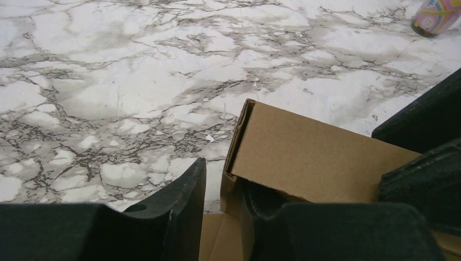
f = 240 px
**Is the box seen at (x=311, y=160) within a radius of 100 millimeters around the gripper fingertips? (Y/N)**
Y

